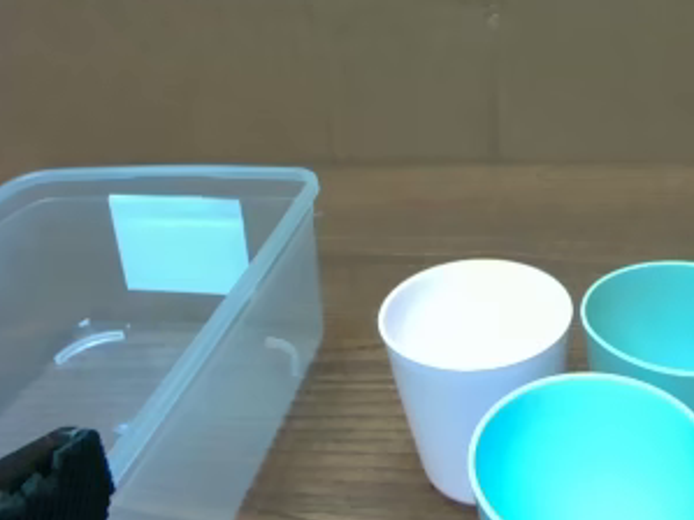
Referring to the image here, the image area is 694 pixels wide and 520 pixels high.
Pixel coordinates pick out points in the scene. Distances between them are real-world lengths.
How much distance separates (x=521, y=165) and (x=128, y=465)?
0.451 m

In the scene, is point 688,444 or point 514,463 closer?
point 688,444

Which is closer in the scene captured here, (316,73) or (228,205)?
(228,205)

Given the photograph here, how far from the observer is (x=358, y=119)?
2.126 feet

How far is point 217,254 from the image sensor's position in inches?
17.59

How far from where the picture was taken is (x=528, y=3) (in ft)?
1.801

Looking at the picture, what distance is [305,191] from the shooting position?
0.388 metres

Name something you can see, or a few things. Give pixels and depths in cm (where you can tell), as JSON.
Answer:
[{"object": "clear container", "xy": [242, 328]}, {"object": "pale rectangular sticker", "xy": [172, 242], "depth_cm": 45.1}]

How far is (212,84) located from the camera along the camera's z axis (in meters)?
0.676

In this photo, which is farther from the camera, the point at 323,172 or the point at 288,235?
the point at 323,172

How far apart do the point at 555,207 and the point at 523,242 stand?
2.23 inches

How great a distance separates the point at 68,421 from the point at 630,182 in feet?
1.366

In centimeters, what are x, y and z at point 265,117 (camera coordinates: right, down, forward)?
(-7.0, -12.7, 67.6)

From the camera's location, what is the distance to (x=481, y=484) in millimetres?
232

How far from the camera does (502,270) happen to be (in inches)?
12.98

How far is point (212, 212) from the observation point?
0.435 meters

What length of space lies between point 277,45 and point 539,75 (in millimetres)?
221

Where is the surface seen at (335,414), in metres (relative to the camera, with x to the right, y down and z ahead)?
(-0.004, 0.077, 0.392)
